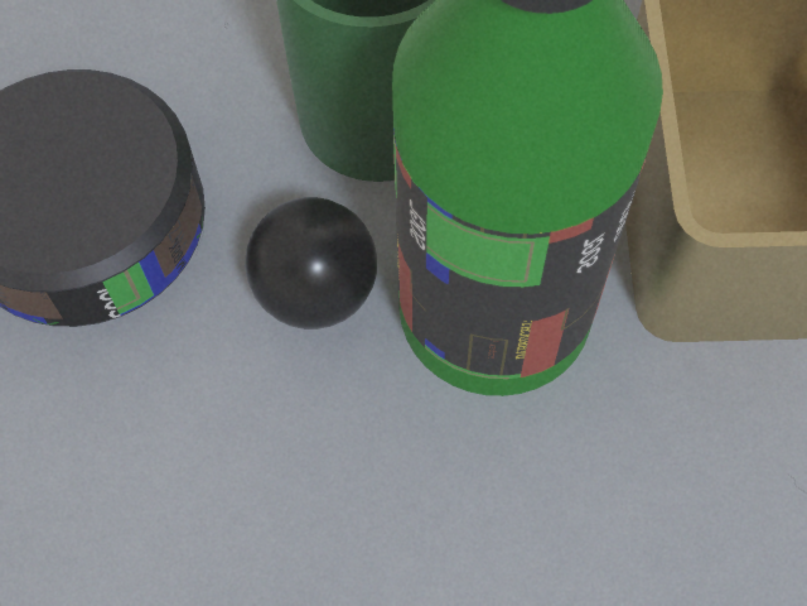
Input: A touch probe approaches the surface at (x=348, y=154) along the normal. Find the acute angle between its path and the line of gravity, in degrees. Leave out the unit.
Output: 89
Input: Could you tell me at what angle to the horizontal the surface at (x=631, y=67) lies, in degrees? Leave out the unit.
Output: 62
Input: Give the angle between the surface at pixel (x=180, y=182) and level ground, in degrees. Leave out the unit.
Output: 43
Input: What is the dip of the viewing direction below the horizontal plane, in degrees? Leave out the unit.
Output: 64
